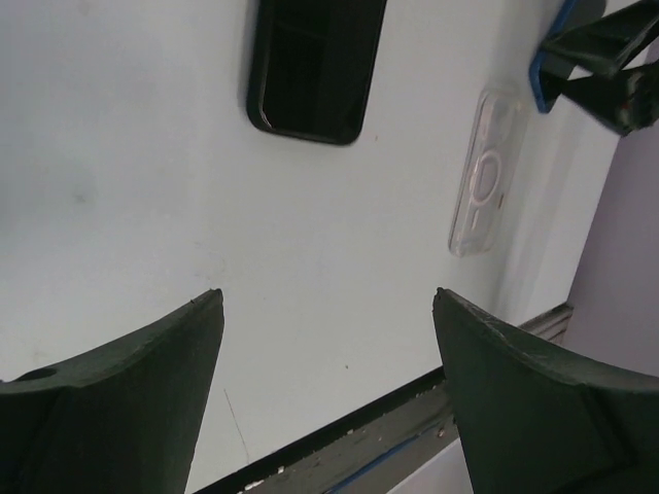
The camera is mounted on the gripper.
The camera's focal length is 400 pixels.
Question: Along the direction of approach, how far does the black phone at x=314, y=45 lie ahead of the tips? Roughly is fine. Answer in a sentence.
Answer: For the fingertips to be even with the black phone at x=314, y=45, the arm must advance 13 centimeters.

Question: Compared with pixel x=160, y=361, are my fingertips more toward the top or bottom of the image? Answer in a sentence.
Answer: The fingertips are closer to the top edge than pixel x=160, y=361.

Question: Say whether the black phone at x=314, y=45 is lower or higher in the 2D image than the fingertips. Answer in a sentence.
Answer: In the 2D image, the black phone at x=314, y=45 appears higher than the fingertips.

